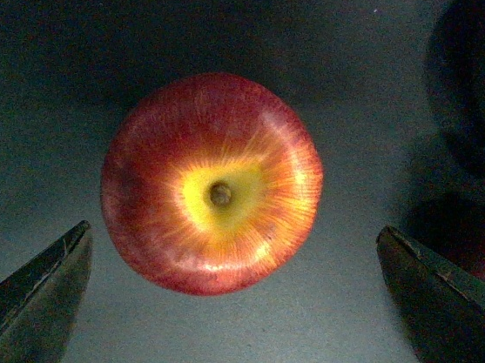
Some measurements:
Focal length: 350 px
Horizontally in the camera view, the space between the red apple at pixel (x=212, y=184) and the dark round fruit at pixel (x=461, y=76) lies on which side of the red apple at pixel (x=212, y=184), right or left?
A: left
B: right
Answer: B
Which side of the red apple at pixel (x=212, y=184), right or left in the image, would need padding to protect it from a sideways knock against the dark round fruit at pixel (x=461, y=76)?
A: right
B: left
Answer: A
Picture a shutter sliding up over the image from the bottom. Which gets covered first: the dark round fruit at pixel (x=461, y=76) or the red apple at pixel (x=212, y=184)?
A: the red apple
B: the dark round fruit
Answer: A
If you slide a sheet of paper up over the printed photo from its bottom edge, which of the red apple at pixel (x=212, y=184) or the dark round fruit at pixel (x=461, y=76) gets hidden first?
A: the red apple
B: the dark round fruit
Answer: A
